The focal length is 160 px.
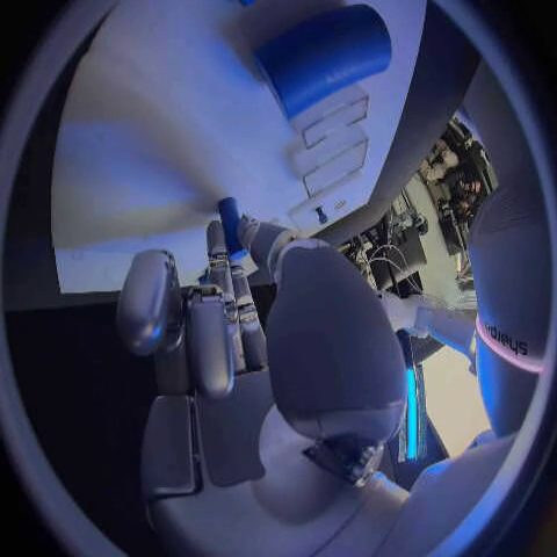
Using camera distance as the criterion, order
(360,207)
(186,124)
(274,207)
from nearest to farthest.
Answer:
(186,124) → (274,207) → (360,207)

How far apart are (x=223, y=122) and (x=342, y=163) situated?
110 mm

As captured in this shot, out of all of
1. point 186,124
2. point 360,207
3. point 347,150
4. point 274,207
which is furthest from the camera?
point 360,207

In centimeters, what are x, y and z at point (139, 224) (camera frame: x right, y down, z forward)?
(-11.0, -3.5, 9.6)

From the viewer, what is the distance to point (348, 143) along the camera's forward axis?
0.106m

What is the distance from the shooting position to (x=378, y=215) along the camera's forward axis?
48.2 centimetres

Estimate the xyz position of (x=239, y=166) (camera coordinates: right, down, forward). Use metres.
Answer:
(-0.028, -0.069, 0.108)

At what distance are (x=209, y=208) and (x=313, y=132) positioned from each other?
0.101 meters

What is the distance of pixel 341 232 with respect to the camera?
0.469 m

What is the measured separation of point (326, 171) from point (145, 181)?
0.147m

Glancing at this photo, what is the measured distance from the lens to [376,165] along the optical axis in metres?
0.180

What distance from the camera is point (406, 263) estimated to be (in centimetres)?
121.5

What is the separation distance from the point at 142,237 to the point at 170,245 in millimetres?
35

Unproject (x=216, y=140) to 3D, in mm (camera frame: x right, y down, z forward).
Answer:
(-38, -70, 81)

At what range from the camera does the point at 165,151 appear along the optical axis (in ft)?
0.221

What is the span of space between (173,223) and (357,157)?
0.180 meters

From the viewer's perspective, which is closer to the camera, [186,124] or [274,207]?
[186,124]

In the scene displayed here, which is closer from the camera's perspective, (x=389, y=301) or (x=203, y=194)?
(x=203, y=194)

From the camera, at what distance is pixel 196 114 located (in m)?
0.061

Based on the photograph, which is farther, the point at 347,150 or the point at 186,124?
the point at 347,150

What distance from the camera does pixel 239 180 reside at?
0.121m

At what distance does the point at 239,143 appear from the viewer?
3.57 inches
